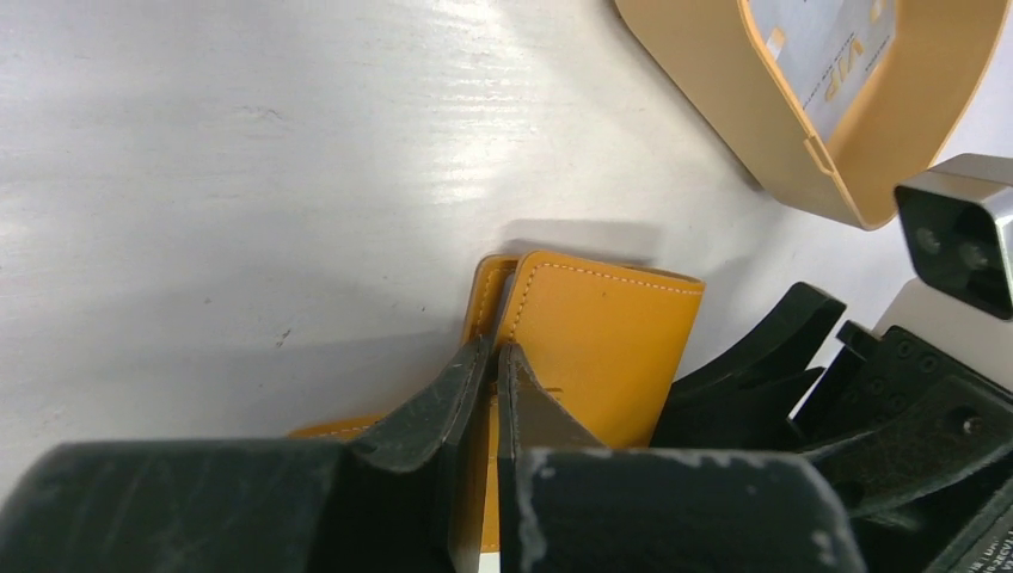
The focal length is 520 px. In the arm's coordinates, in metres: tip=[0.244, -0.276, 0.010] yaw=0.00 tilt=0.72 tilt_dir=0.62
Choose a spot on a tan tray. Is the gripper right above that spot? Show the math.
Tan tray: at (832, 178)
Spot straight below the gripper: (475, 331)
Offset right in the picture ≈ 0.110 m
Offset up in the picture ≈ 0.039 m
Picture right, in the arm's axes = (cos(yaw), sin(yaw)) = (cos(0.00), sin(0.00)) = (1.000, 0.000)
Picture up, in the arm's axes = (-sin(yaw), cos(yaw)) = (0.000, 1.000)
Move = offset right × picture right + offset up × picture up = 0.110 × (1.000, 0.000) + 0.039 × (0.000, 1.000) = (0.110, 0.039) m
Target = tip + move = (0.244, -0.276) + (0.110, 0.039) = (0.354, -0.237) m
Length of the move = √(0.110² + 0.039²) = 0.117 m
Lined up (within 0.02 m)? 0.117 ≥ 0.02, so no
